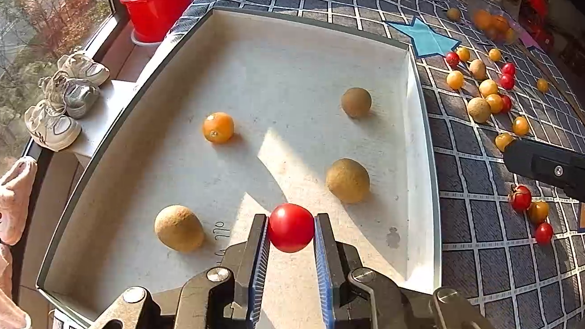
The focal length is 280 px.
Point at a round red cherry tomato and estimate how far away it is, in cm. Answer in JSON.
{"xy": [290, 227], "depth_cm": 10.7}
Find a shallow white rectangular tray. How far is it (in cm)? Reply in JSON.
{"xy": [424, 132], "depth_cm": 18.3}
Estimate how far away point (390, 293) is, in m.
0.067
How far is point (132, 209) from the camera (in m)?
0.156
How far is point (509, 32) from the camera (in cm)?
35.8
